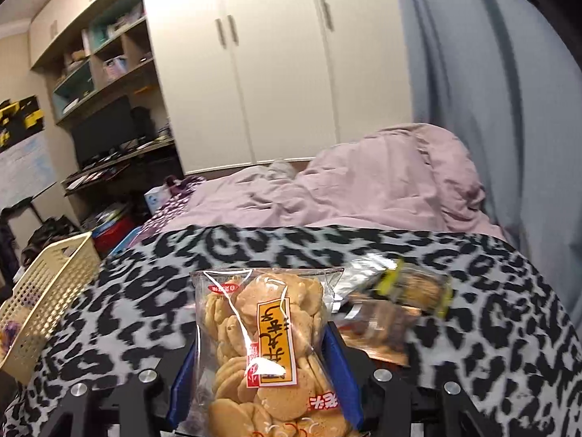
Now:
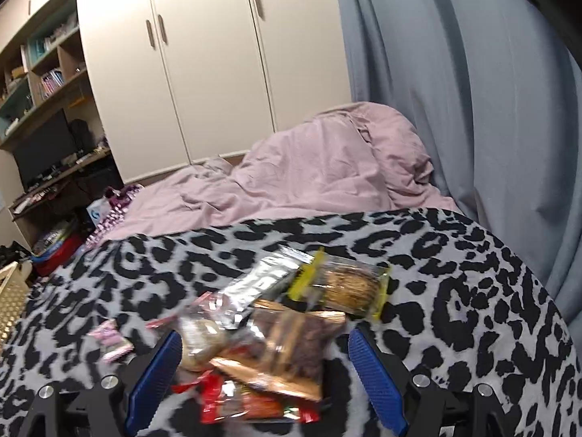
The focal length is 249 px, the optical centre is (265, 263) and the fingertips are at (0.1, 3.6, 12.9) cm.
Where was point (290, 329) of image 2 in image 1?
[385, 314]
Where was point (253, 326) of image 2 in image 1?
[358, 309]
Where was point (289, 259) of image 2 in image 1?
[375, 262]
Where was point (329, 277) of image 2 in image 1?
[409, 279]
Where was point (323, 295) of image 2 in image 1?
[403, 293]
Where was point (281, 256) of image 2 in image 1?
[368, 259]
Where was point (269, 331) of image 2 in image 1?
[371, 314]
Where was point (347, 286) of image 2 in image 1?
[423, 288]
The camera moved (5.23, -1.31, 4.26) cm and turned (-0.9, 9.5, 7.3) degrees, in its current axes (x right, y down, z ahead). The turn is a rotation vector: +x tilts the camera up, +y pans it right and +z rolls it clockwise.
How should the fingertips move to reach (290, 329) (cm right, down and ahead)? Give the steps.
Match in image 1: (385, 314)
Lens distortion: too large to triangulate
Depth ≈ 14.0 cm
Right of the camera = (x - centre x) * depth / focal length = (290 - 265) * 14.0 / 249 = 1.4 cm
Down from the camera = (y - centre y) * depth / focal length = (329 - 263) * 14.0 / 249 = 3.7 cm
From the fingertips = (right, down, depth) - fingertips = (1.4, 3.7, 14.0) - (0.1, 3.6, 12.9) = (1.3, 0.1, 1.1) cm
Between the fingers? maybe
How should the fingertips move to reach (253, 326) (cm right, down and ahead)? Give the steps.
Match in image 1: (358, 309)
Lens distortion: too large to triangulate
Depth ≈ 14.7 cm
Right of the camera = (x - centre x) * depth / focal length = (253 - 265) * 14.7 / 249 = -0.7 cm
Down from the camera = (y - centre y) * depth / focal length = (326 - 263) * 14.7 / 249 = 3.7 cm
From the fingertips = (right, down, depth) - fingertips = (-0.7, 3.7, 14.7) - (0.1, 3.6, 12.9) = (-0.8, 0.1, 1.8) cm
Between the fingers? no
